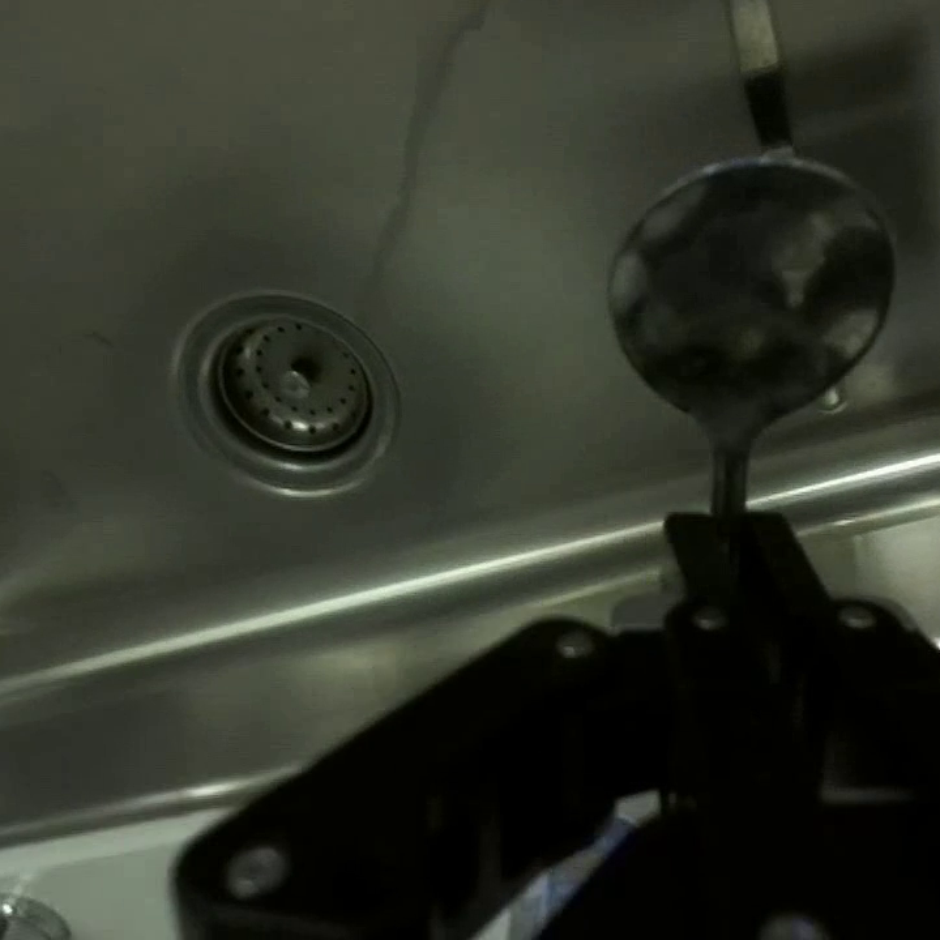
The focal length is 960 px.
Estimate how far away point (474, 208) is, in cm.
42.2
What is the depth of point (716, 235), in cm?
15.5
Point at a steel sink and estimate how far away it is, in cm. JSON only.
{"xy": [517, 392], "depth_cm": 47.3}
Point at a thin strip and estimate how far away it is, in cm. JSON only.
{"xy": [755, 54], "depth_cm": 38.0}
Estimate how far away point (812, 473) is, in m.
0.463
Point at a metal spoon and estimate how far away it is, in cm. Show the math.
Location: (751, 287)
Endpoints: (665, 398), (839, 173)
Apparent size = sqrt((839 - 665)^2 + (398 - 173)^2) = 284 px
Physical size ≈ 4.5 cm
Distance = focal length * physical size / apparent size = 960 * 4.5 / 284 = 15.2 cm
